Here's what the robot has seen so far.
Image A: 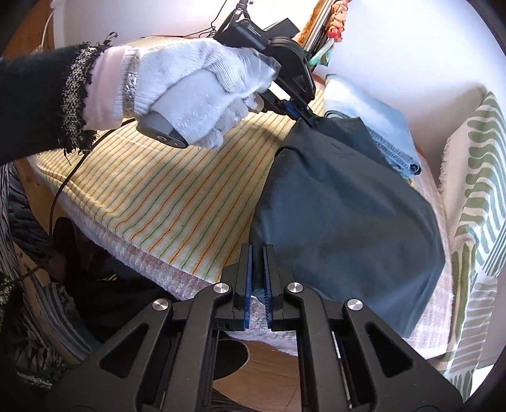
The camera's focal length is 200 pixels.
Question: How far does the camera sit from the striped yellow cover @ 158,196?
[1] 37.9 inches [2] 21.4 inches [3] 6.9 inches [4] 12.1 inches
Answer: 3

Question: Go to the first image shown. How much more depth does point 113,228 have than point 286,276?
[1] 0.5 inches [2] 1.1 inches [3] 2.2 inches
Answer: 3

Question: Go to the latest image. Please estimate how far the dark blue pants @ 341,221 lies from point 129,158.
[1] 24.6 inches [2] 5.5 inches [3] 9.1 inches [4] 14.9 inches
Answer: 3

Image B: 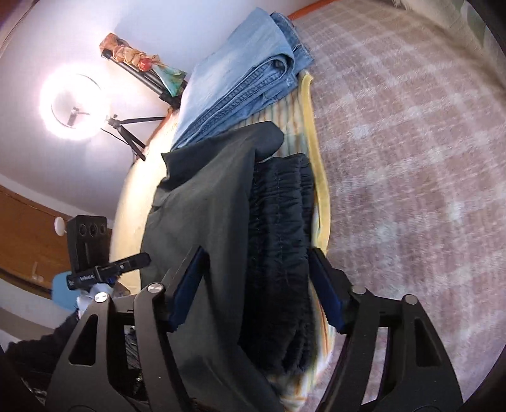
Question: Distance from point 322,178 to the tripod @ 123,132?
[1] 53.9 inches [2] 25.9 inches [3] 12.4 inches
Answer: 2

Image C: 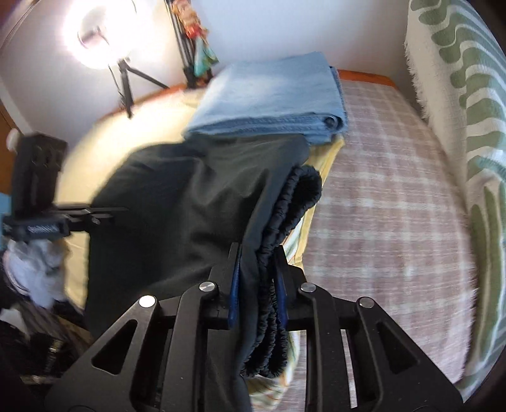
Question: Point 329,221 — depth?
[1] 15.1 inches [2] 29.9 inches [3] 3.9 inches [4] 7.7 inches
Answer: 4

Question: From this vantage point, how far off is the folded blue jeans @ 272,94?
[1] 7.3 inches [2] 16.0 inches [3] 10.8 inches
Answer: 3

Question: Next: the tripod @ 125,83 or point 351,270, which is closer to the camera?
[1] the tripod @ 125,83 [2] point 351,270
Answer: 2

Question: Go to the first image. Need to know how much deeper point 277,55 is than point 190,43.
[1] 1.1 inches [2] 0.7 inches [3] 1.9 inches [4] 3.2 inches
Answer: 3

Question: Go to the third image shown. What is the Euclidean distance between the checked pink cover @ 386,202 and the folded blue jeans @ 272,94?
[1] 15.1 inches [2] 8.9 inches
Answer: 2

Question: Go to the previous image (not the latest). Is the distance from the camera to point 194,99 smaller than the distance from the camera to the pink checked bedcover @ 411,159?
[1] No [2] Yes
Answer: 1

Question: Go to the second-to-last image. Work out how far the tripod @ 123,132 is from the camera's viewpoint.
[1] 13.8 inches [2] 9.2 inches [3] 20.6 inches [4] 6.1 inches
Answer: 3

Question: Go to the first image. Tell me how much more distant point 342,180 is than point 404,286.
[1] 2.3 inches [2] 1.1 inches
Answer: 1

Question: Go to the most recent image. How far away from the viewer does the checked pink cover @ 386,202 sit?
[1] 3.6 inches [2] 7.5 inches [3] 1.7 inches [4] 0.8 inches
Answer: 2

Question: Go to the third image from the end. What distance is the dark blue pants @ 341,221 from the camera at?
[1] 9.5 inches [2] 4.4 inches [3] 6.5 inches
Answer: 3

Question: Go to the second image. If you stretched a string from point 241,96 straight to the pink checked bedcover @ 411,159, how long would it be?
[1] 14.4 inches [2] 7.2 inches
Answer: 2

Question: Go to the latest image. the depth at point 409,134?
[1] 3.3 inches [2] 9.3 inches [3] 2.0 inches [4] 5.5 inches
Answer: 2

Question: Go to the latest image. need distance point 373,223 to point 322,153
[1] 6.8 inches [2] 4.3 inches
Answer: 2

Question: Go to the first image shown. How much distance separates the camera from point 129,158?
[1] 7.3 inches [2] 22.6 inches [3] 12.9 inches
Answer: 1

